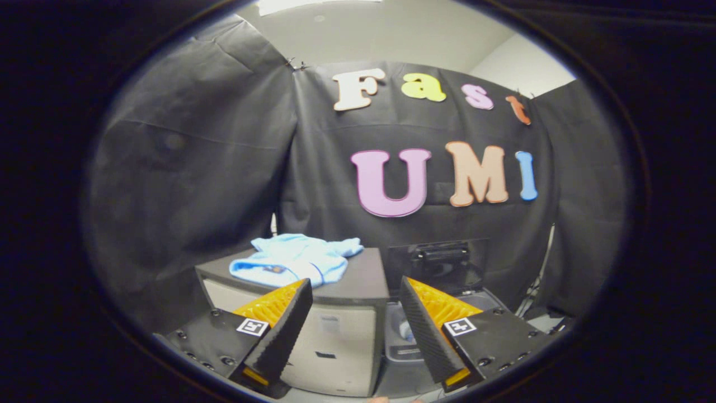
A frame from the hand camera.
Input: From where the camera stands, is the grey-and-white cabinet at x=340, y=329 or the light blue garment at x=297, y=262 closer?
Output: The grey-and-white cabinet
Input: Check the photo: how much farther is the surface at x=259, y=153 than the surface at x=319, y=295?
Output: Around 32.7 centimeters
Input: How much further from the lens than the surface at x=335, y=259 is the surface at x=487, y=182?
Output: Around 33.5 centimeters
